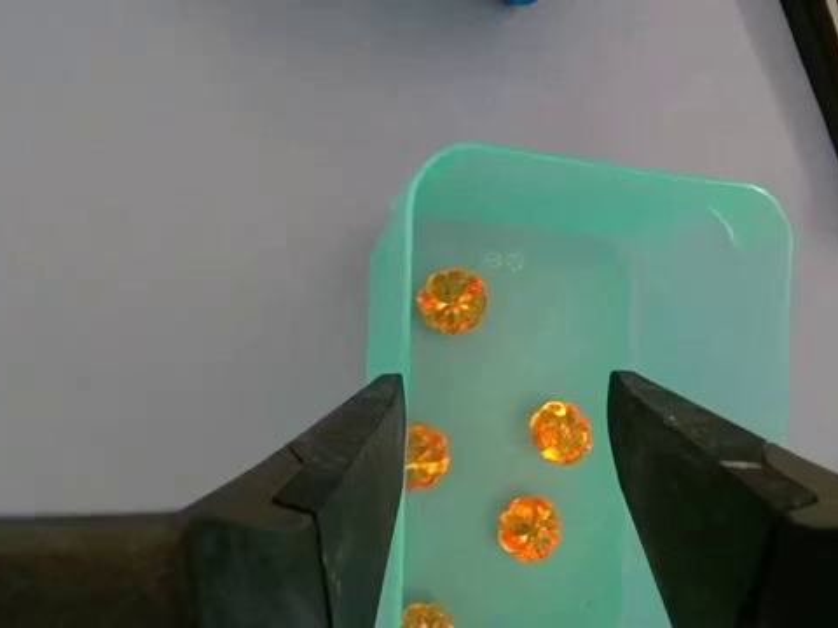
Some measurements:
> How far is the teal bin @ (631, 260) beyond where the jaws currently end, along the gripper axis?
About 4.9 in, forward only.
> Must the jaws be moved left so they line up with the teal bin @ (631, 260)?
No.
